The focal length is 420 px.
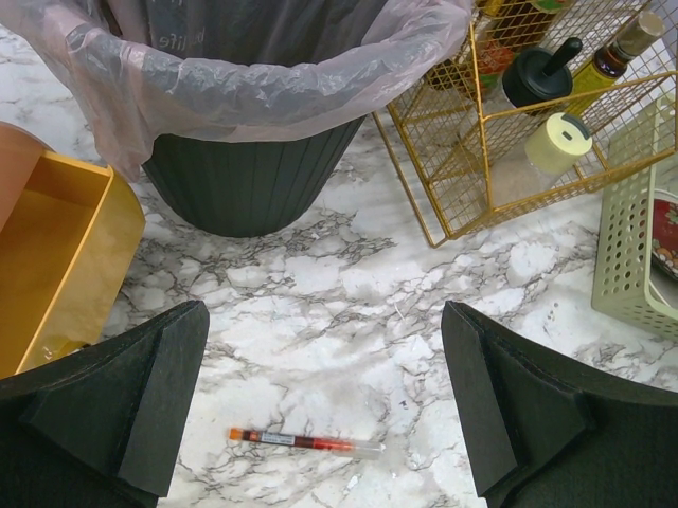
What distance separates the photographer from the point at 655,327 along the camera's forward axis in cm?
48.7

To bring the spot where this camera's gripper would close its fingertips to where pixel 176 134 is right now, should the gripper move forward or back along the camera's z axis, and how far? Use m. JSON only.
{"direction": "forward", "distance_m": 0.060}

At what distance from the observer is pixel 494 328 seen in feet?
0.363

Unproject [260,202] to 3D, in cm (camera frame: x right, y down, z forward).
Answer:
(-6.5, -4.5, 33.0)

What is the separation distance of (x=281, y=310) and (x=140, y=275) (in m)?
0.139

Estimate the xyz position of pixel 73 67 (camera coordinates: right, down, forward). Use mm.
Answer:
(-106, -76, 162)

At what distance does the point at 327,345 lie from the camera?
419 mm

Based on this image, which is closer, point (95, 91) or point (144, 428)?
point (144, 428)

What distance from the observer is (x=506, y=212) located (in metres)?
0.402

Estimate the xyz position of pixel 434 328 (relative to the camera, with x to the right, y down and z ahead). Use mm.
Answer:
(100, 75, 449)

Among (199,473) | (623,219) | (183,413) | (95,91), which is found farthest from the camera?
(623,219)

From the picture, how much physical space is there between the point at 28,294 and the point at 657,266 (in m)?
0.661

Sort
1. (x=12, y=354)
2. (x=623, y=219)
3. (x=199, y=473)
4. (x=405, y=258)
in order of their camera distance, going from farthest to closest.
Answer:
(x=623, y=219), (x=405, y=258), (x=199, y=473), (x=12, y=354)

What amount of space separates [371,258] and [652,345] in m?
0.371

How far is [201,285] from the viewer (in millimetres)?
407

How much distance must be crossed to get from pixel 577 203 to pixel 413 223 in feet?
0.785

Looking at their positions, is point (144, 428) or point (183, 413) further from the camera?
point (183, 413)

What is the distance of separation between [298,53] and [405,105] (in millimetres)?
164

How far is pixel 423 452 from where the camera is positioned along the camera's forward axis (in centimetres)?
41.0

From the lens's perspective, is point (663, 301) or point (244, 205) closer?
point (244, 205)

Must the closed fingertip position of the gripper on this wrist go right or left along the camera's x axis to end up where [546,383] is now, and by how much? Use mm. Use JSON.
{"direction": "right", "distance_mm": 44}

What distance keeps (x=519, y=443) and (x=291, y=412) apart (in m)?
0.336

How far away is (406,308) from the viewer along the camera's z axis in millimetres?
449

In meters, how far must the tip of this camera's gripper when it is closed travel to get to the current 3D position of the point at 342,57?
0.109

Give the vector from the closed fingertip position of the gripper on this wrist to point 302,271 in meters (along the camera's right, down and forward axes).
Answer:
(-0.035, -0.006, 0.285)

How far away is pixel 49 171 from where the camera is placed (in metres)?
0.258

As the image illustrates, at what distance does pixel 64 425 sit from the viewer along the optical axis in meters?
0.073
